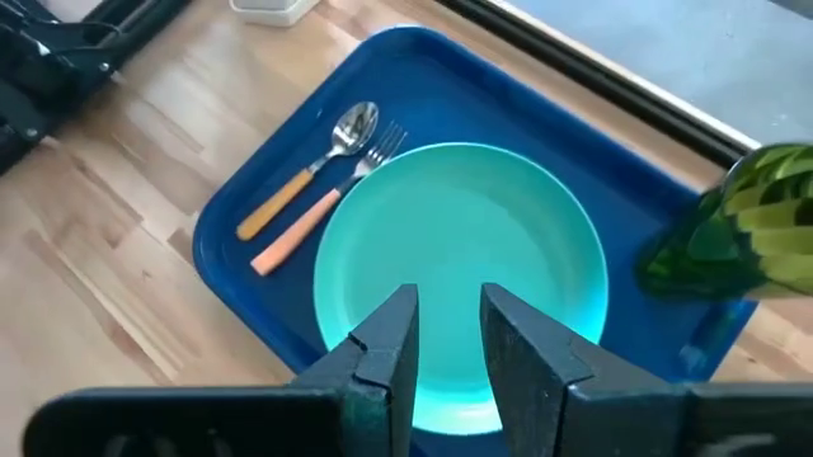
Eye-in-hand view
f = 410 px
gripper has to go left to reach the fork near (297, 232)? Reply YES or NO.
YES

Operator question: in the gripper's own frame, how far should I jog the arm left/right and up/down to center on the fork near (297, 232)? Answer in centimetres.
The in-plane displacement from the gripper axis to the fork near (297, 232) amounts to 12.7 cm left and 9.2 cm down.

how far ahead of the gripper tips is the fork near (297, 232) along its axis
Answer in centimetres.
Approx. 28.8 cm.

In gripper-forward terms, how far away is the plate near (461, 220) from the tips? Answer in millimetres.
Around 282 mm forward.

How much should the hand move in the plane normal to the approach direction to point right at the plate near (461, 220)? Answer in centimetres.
Move the gripper 3.5 cm right and 7.6 cm down.

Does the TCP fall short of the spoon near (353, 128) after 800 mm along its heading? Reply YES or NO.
NO

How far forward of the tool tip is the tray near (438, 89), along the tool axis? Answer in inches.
Around 14.9 in to go.

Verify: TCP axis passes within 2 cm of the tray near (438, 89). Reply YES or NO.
NO

